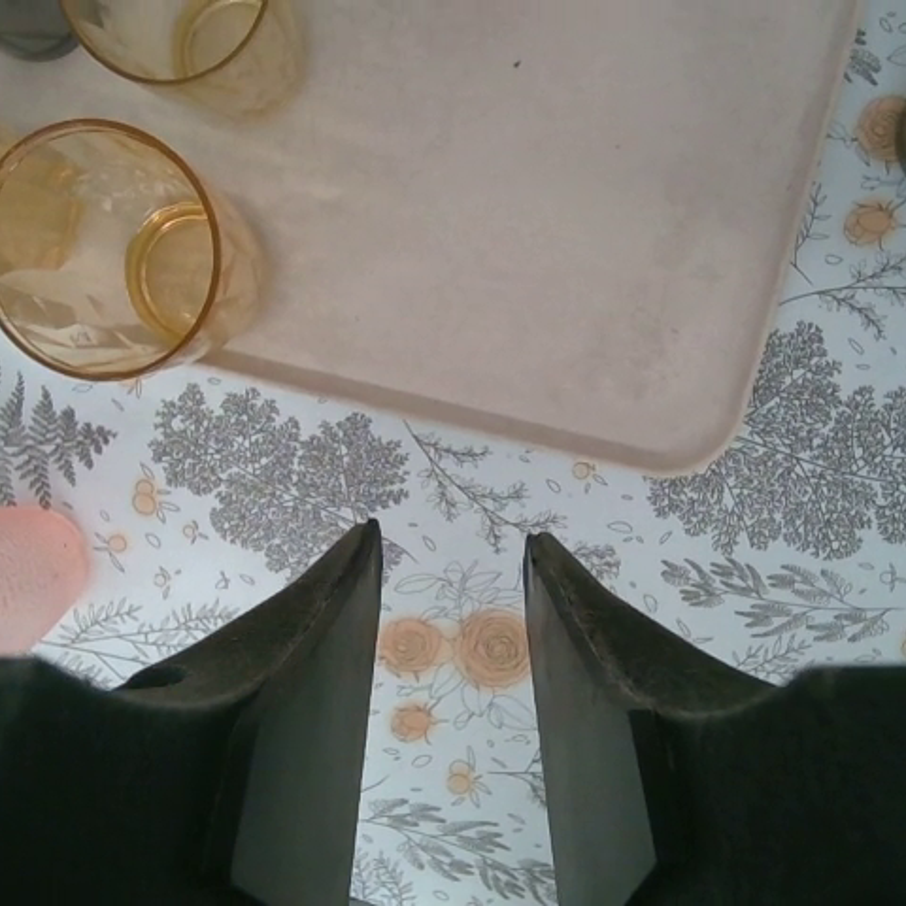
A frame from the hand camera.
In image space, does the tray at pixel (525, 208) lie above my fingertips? yes
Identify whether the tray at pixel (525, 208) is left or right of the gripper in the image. right
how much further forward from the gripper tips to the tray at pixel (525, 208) 8.0 inches
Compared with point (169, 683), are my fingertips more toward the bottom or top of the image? top
